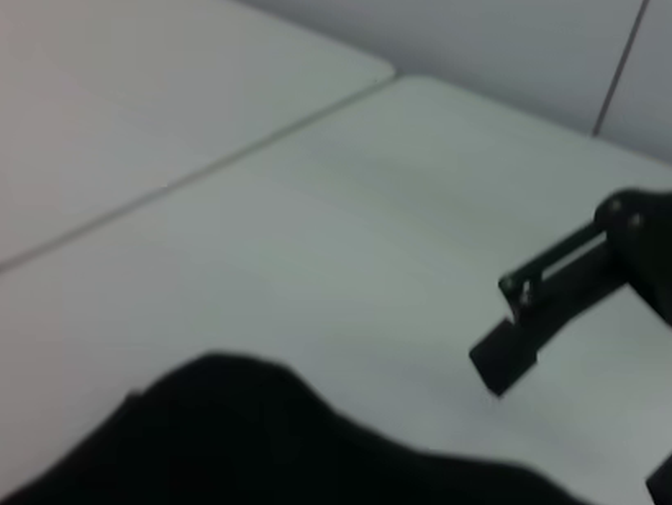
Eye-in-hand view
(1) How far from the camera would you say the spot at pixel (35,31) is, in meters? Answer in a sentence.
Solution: Looking through the camera, the spot at pixel (35,31) is about 0.707 m away.
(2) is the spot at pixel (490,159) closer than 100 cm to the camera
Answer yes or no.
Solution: Yes
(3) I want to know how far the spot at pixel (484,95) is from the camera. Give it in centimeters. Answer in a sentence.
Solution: Measured from the camera, the spot at pixel (484,95) is 82.2 cm away.
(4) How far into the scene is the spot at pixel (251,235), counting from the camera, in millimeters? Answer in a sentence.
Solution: The spot at pixel (251,235) has a depth from the camera of 531 mm.
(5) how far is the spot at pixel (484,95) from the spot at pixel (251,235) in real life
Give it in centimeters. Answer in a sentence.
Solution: Taking depth into account, the spot at pixel (251,235) and the spot at pixel (484,95) are 35.6 cm apart.
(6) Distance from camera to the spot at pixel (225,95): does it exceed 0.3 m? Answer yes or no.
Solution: Yes
